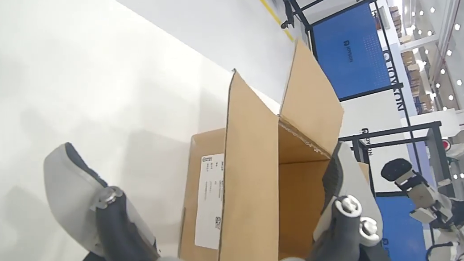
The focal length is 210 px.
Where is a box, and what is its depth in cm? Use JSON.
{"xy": [254, 201], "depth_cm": 18.0}
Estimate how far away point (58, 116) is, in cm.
21.1
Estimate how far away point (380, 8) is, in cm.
329.3
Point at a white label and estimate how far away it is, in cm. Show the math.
Pixel: (210, 196)
Edges: (206, 247), (213, 155)
Span in pixels = √((213 - 206)² + (247 - 155)²) = 92 px
Actual span ≈ 12.7 cm
Depth = focal length · actual span / span in pixels = 210 · 12.7 / 92 = 29.0 cm
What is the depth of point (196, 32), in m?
1.397
